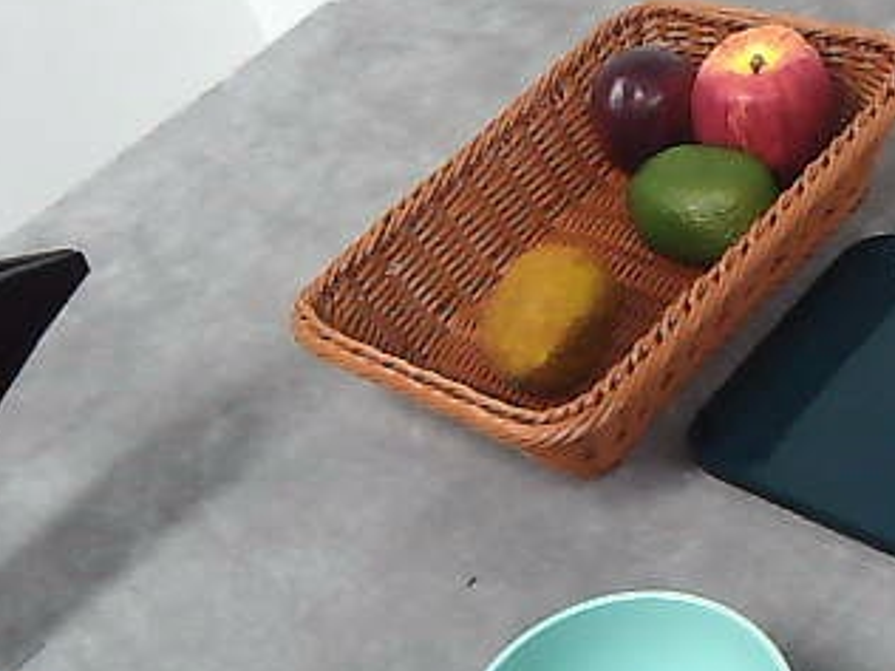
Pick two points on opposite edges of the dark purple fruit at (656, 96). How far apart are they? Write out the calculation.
Physical span ≈ 5.5 cm
Edges: (595, 127), (691, 79)
Span in pixels = sqrt((691 - 595)^2 + (127 - 79)^2) = 107 px
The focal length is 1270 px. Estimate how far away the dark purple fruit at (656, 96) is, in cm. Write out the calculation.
Depth = focal length * physical span / span in pixels = 1270 * 5.5 / 107 = 65.3 cm
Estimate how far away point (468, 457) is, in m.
0.597
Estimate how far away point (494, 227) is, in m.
0.659
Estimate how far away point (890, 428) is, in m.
0.541
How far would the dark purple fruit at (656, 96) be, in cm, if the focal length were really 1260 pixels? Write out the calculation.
Depth = focal length * physical span / span in pixels = 1260 * 5.5 / 107 = 64.8 cm
